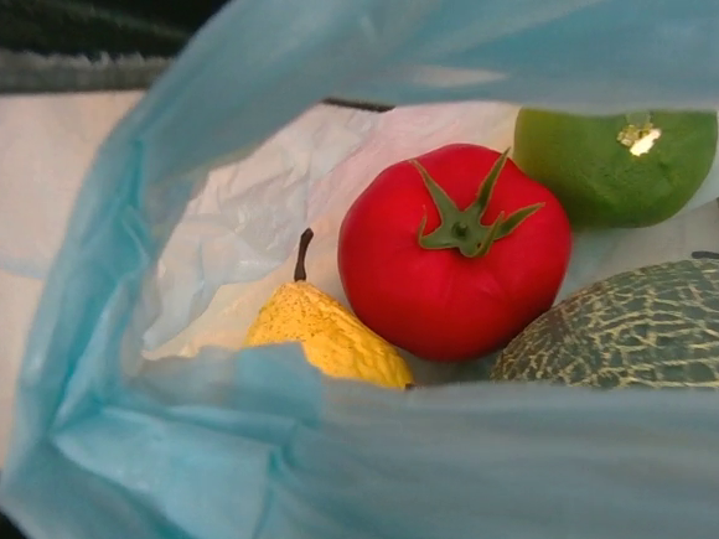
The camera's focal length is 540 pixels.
1. If you convert top-origin pixel y to y-up coordinates using y' = height - y, which has the smaller y', the red tomato at (453, 248) or the green fruit at (614, 154)?
The red tomato.
2. If the netted melon at (702, 327) should be pushed away from the red tomato at (453, 248), do the fingers go on its left or right side in the camera image?
Left.
3. From the camera's view, which side of the red tomato at (453, 248) should I push, right or left, to slide it away from the yellow pear at (330, 336)?
Left.
4. Which direction would be a mistaken instruction for sliding from the yellow pear at (330, 336) over to the green fruit at (614, 154) in this image, right or left?
Left.
5. If both were the same real size, which would look smaller in the photo: the netted melon at (702, 327) or the yellow pear at (330, 336)?
The yellow pear.
6. Under the rule 'ignore the green fruit at (614, 154) unless it is the farther of it and the netted melon at (702, 327) from the lens', is the green fruit at (614, 154) ignored?
No.
